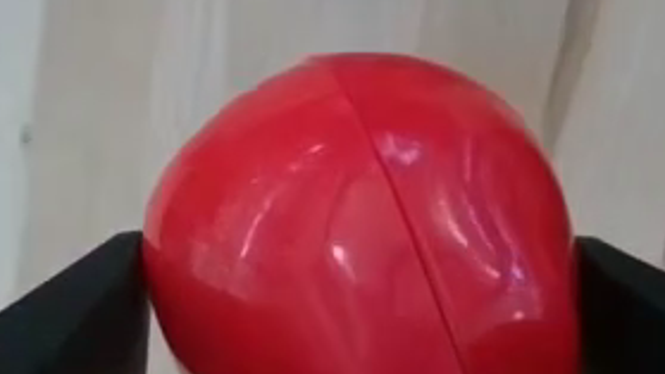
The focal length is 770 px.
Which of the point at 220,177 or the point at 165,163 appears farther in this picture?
the point at 165,163

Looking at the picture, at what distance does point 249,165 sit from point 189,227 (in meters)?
0.01

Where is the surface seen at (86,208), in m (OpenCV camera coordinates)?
(-0.095, 0.008, 0.297)

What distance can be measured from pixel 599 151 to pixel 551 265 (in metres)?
0.19

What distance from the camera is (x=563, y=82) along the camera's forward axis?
0.862 feet

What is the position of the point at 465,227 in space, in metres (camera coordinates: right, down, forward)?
(0.015, 0.004, 0.087)

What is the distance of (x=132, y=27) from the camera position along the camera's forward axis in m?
0.28

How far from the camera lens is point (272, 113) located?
3.74 inches

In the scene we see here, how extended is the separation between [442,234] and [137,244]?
0.138ft

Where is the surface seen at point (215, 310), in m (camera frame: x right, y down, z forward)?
(-0.013, 0.014, 0.088)

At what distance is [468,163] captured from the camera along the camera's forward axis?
0.09 metres

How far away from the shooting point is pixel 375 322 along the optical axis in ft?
0.27

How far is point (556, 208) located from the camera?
0.318 feet

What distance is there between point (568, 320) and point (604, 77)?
189mm

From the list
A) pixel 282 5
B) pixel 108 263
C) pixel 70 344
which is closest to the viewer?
pixel 70 344

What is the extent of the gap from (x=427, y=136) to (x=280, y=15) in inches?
7.57

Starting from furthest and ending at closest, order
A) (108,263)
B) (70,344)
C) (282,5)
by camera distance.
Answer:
1. (282,5)
2. (108,263)
3. (70,344)

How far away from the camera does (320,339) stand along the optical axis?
84 millimetres

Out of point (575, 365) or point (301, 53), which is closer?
point (575, 365)

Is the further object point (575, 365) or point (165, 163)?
point (165, 163)

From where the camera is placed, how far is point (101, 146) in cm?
29.1

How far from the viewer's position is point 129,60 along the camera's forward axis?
28.4 centimetres
